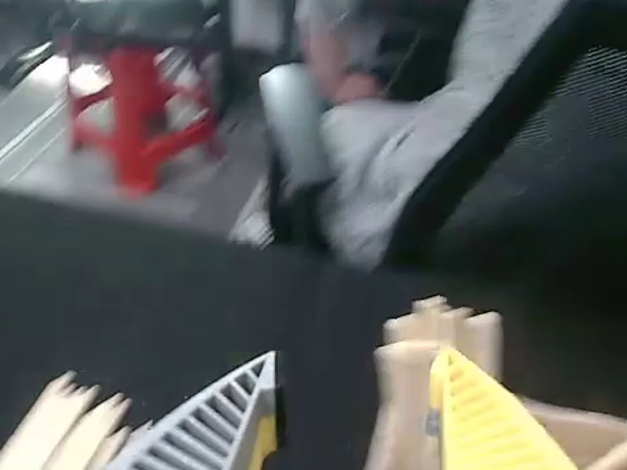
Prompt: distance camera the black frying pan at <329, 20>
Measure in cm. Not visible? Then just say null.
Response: null

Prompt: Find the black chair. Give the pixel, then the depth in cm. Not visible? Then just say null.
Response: <598, 132>, 44.6 centimetres

